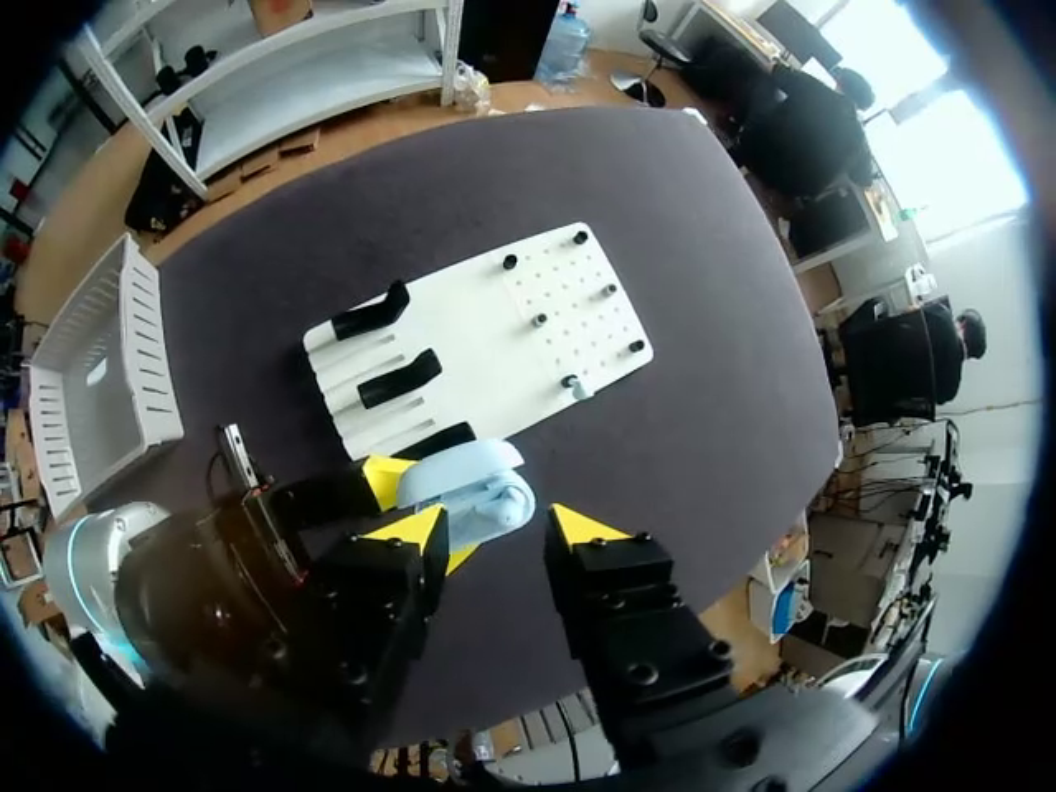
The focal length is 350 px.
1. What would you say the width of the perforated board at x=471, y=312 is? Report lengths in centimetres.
About 15.8 centimetres
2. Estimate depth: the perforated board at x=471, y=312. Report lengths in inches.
About 11.8 inches
